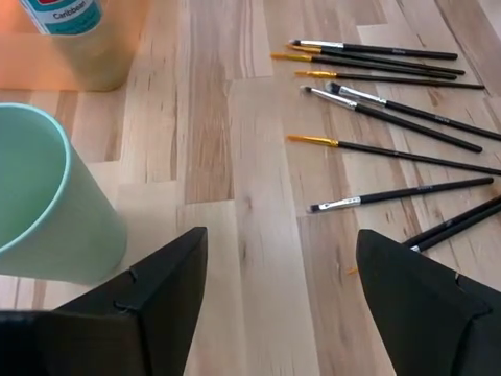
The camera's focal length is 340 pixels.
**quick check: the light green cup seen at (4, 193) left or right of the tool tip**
left

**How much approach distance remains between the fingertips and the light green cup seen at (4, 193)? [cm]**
8.8

